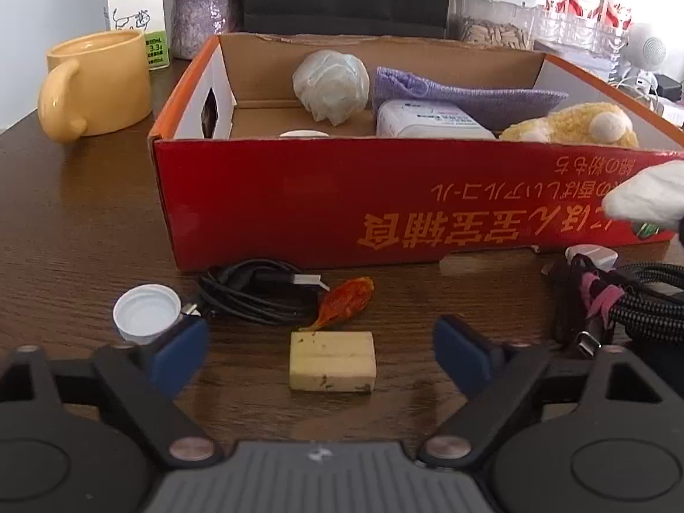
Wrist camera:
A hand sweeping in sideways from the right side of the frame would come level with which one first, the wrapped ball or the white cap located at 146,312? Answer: The wrapped ball.
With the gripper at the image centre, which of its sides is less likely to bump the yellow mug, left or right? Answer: Right.
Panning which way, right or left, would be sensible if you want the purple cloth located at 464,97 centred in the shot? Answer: Right.
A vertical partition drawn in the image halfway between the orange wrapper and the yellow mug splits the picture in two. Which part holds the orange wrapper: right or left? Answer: Right.
